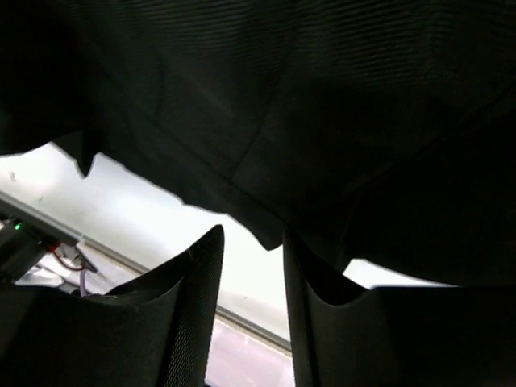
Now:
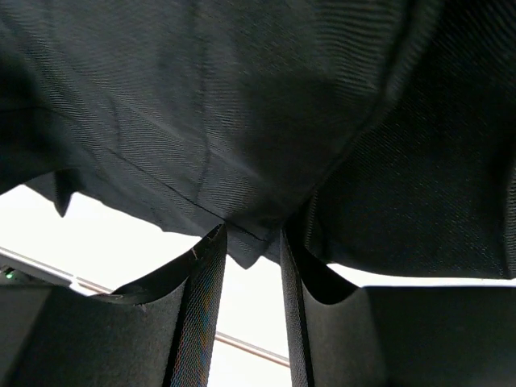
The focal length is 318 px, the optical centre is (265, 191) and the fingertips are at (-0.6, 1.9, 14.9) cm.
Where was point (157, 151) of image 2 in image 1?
[199, 125]
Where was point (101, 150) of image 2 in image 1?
[136, 114]
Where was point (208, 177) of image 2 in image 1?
[249, 158]
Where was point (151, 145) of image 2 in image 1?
[194, 117]
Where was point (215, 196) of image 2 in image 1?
[252, 177]
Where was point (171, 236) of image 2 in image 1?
[194, 210]
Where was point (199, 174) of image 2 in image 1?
[240, 153]
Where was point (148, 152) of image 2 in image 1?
[189, 124]
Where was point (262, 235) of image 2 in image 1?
[293, 222]
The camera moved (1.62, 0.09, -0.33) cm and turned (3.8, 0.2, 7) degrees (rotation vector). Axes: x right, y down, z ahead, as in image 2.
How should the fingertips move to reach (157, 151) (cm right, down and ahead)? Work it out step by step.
In image 1: (199, 125)
Lens distortion: small
Without the rotation = (199, 125) rotated by (-3.8, -0.2, -7) degrees = (192, 155)
Shift in x = 192 − 157 = 35 px
Pixels from centre = 192 − 265 = -73 px
Depth = (focal length × move right − pixels from centre × move ahead) / shift = (318 × 1.62 − (-73) × (-0.33)) / 35 = (515.16 − 24.09) / 35 = 491.07 / 35 = 14.0 cm
Right of the camera = (x − centre x) × depth / focal length = (157 − 265) × 14.0 / 318 = -4.8 cm
Down from the camera = (y − centre y) × depth / focal length = (151 − 191) × 14.0 / 318 = -1.8 cm
Offset = (right, down, depth) − fingertips = (-4.8, -1.8, 14.0) − (-0.6, 1.9, 14.9) = (-4.2, -3.7, -0.9) cm
Between the fingers? no
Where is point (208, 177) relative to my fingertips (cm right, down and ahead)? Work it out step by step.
In image 1: (249, 158)
Lens distortion: small
Without the rotation = (249, 158) rotated by (-3.8, -0.2, -7) degrees = (245, 181)
Shift in x = 245 − 208 = 37 px
Pixels from centre = 245 − 265 = -20 px
Depth = (focal length × move right − pixels from centre × move ahead) / shift = (318 × 1.62 − (-20) × (-0.33)) / 37 = (515.16 − 6.6) / 37 = 508.56 / 37 = 13.7 cm
Right of the camera = (x − centre x) × depth / focal length = (208 − 265) × 13.7 / 318 = -2.5 cm
Down from the camera = (y − centre y) × depth / focal length = (177 − 191) × 13.7 / 318 = -0.6 cm
Offset = (right, down, depth) − fingertips = (-2.5, -0.6, 13.7) − (-0.6, 1.9, 14.9) = (-1.9, -2.5, -1.2) cm
Between the fingers? no
